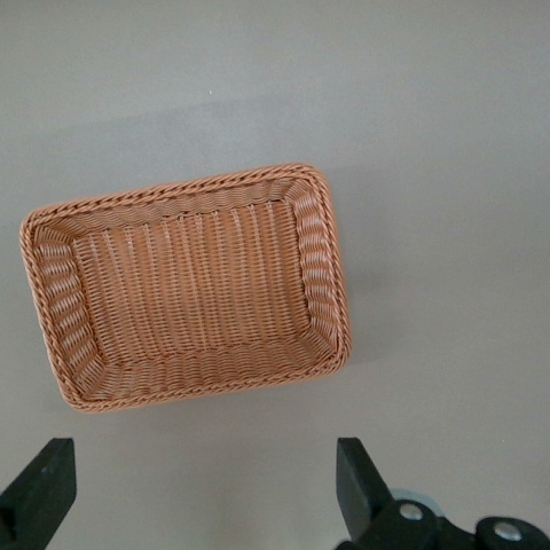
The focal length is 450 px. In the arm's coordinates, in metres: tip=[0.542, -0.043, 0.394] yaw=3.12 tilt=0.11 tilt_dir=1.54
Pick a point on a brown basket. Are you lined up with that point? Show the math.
Brown basket: pixel (197, 287)
Going straight down, the gripper lands at: (226, 266)
Offset right in the image ≈ -0.036 m
Offset up in the image ≈ -0.025 m
Image right, in the arm's axes = (cos(yaw), sin(yaw)) = (cos(3.12), sin(3.12)) = (-1.000, 0.022)
Image up, in the arm's axes = (-sin(yaw), cos(yaw)) = (-0.022, -1.000)
Move = offset right × image right + offset up × image up = -0.036 × (-1.000, 0.022) + (-0.025) × (-0.022, -1.000) = (0.037, 0.024) m
Target = tip + move = (0.542, -0.043) + (0.037, 0.024) = (0.579, -0.019) m
Length of the move = √(0.037² + 0.024²) = 0.044 m
Lined up (within 0.02 m)? 0.044 ≥ 0.02, so no
